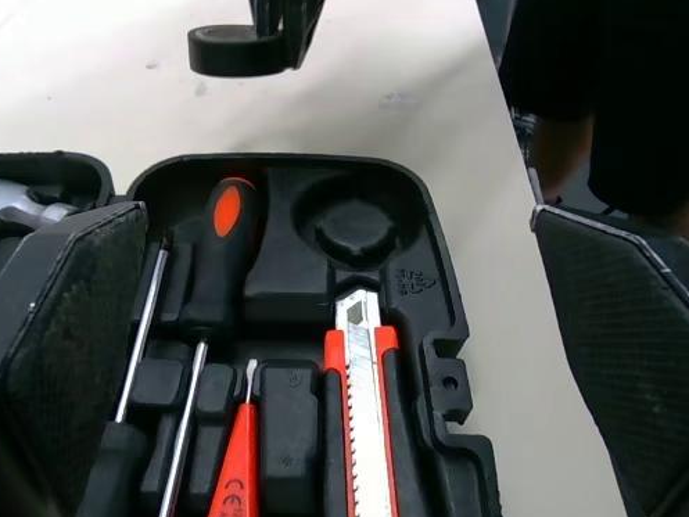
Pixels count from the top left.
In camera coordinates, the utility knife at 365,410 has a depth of 17.6 cm.
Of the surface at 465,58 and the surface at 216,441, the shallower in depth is the surface at 216,441.
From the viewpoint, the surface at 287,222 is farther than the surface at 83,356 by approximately 16.0 cm.
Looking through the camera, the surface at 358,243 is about 23.4 cm away.
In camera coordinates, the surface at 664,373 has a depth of 6.7 cm.
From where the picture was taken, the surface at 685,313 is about 6.4 cm away.
